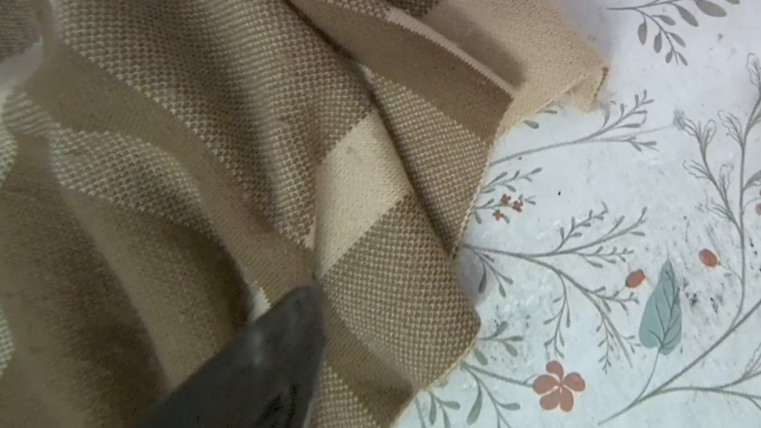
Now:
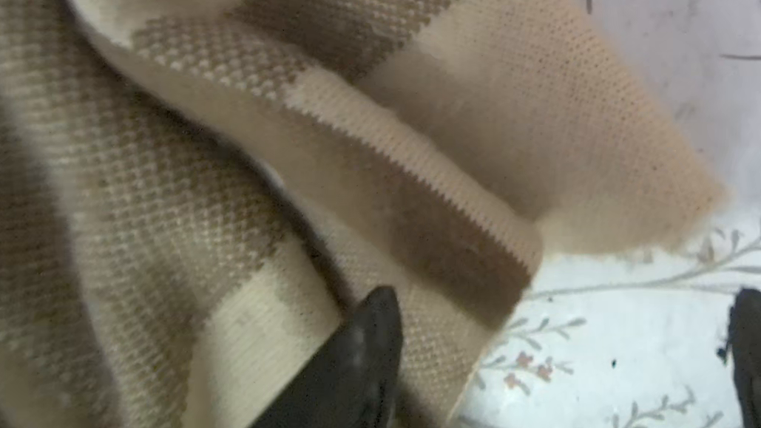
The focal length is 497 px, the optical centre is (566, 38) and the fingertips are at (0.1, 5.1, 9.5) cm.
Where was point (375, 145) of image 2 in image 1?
[432, 39]
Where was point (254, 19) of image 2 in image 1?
out of view
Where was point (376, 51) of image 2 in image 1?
[422, 6]
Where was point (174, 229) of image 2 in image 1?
[325, 85]
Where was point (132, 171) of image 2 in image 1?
[308, 50]
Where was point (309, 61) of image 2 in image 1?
[391, 6]
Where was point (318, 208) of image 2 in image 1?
[394, 86]
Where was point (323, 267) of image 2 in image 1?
[390, 130]
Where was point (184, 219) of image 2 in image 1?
[331, 80]
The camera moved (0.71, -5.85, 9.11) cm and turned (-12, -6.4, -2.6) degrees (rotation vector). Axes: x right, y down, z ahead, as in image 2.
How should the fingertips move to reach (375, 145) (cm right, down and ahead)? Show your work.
In image 1: (432, 39)
Lens distortion: small
Without the rotation = (432, 39) rotated by (12, 6.4, 2.6) degrees = (490, -70)
Parallax in y = -70 - 145 = -215 px
Pixels from centre = -70 - 38 = -108 px
Depth = (focal length * move down - pixels from centre * move ahead) / parallax = (497 * (-5.85) - (-108) * 9.11) / (-215) = (-2907.45 - (-983.88)) / (-215) = -1923.57 / (-215) = 8.9 cm
Right of the camera = (x - centre x) * depth / focal length = (375 - 566) * 8.9 / 497 = -3.4 cm
Down from the camera = (y - centre y) * depth / focal length = (145 - 38) * 8.9 / 497 = 1.9 cm
From the fingertips = (right, down, depth) - fingertips = (-3.4, 1.9, 8.9) - (0.1, 5.1, 9.5) = (-3.5, -3.2, -0.6) cm
Is that point where the fingertips would close? no
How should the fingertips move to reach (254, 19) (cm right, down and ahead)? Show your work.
In image 1: out of view, so can't triangulate
Depth by eye: about 10.6 cm
Right of the camera = (x - centre x) * depth / focal length = (254 - 566) * 10.6 / 497 = -6.7 cm
Down from the camera = (y - centre y) * depth / focal length = (19 - 38) * 10.6 / 497 = -0.4 cm
From the fingertips = (right, down, depth) - fingertips = (-6.7, -0.4, 10.6) - (0.1, 5.1, 9.5) = (-6.8, -5.5, 1.1) cm
Is that point where the fingertips would close? no
